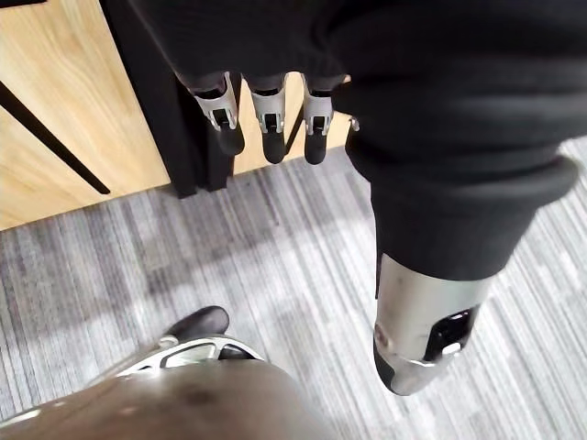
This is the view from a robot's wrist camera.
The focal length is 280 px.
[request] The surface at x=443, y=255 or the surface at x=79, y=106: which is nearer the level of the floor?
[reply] the surface at x=79, y=106
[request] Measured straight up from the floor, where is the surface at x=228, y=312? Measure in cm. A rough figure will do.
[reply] about 0 centimetres
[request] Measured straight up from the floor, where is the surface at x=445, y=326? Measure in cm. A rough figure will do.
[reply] about 57 centimetres
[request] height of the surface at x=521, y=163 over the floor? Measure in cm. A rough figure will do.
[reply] about 61 centimetres
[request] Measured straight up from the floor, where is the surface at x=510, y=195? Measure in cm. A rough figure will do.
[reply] about 61 centimetres
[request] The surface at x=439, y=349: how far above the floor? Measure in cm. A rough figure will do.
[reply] about 57 centimetres
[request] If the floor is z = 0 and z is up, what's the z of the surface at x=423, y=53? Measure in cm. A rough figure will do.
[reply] about 62 centimetres
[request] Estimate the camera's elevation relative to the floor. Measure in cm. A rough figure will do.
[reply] about 65 centimetres
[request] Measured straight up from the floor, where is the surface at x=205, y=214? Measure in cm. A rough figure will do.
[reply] about 0 centimetres
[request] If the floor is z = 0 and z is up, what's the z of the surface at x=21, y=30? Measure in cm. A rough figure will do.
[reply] about 42 centimetres
